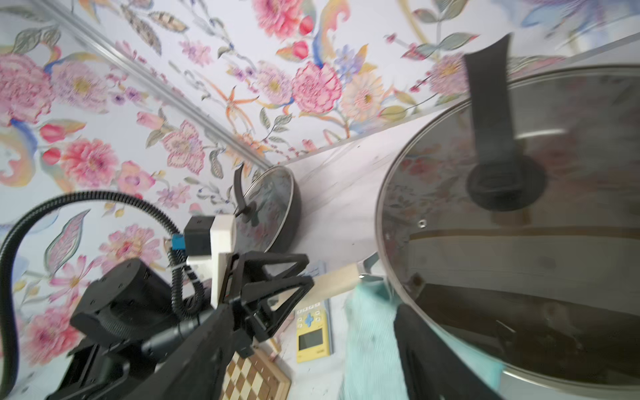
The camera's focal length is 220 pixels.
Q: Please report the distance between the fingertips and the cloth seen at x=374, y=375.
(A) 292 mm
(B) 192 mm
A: (B) 192 mm
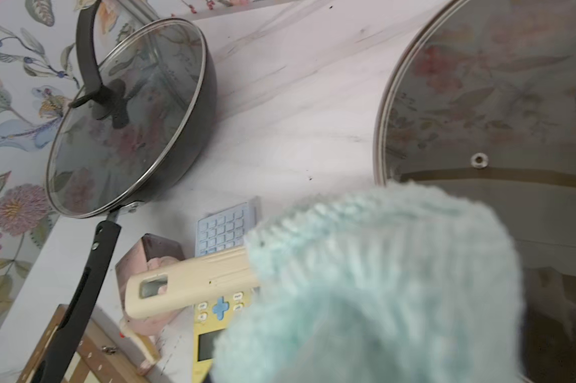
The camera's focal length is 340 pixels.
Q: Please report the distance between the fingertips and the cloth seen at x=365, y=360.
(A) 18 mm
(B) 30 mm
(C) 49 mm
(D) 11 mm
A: (B) 30 mm
